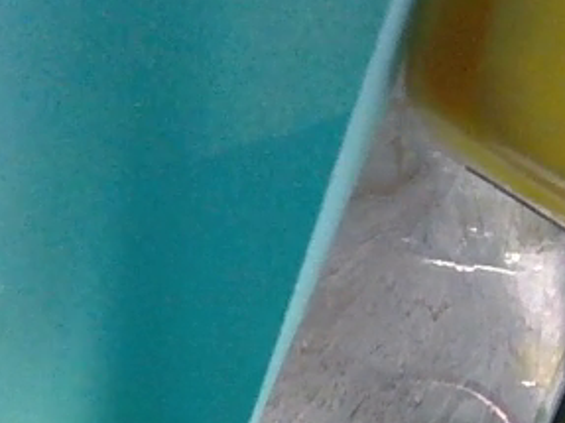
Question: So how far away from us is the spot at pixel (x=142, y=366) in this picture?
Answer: About 73 millimeters.

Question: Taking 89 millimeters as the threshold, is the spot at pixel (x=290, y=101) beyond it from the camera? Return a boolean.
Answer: False

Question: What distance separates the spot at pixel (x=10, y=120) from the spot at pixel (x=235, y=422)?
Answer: About 36 millimeters.

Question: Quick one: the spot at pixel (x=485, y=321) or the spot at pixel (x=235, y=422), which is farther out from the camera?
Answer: The spot at pixel (x=485, y=321).

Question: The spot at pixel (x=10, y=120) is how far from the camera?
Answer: About 60 millimeters.

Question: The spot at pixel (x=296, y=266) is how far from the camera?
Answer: About 68 millimeters.

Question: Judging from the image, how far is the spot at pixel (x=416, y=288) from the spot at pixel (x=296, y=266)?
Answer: About 107 millimeters.

